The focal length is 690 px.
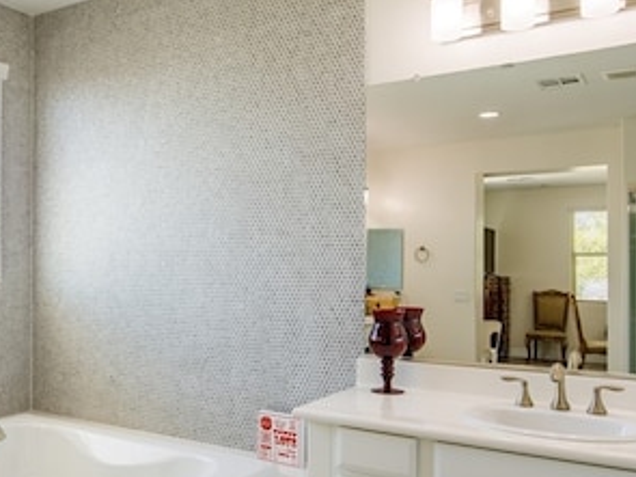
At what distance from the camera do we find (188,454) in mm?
2589

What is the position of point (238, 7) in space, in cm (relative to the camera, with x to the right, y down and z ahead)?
(-34, -94, 286)

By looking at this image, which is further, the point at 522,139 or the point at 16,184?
the point at 16,184

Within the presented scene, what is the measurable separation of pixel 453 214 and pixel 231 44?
1.15 meters

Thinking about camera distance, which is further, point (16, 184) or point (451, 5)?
point (16, 184)

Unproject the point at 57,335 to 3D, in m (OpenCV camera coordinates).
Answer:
(-1.29, 0.48, 3.24)

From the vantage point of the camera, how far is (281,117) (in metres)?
2.75

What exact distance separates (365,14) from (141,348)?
5.49 ft

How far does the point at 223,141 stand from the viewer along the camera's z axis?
2.86 metres

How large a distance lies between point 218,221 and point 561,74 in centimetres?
134

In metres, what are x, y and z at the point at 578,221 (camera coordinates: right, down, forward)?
(0.79, -0.05, 2.30)

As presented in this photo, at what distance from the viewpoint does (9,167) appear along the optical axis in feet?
10.6

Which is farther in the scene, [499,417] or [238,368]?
[238,368]

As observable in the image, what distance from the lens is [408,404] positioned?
2231 mm

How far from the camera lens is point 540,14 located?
7.71 feet

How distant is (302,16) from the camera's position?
2.74 m

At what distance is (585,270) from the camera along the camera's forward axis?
2.28m

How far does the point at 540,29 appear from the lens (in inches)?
93.0

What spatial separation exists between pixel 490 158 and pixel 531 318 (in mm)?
545

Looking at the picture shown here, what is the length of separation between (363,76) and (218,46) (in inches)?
26.2

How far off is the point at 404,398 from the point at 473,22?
4.15 ft
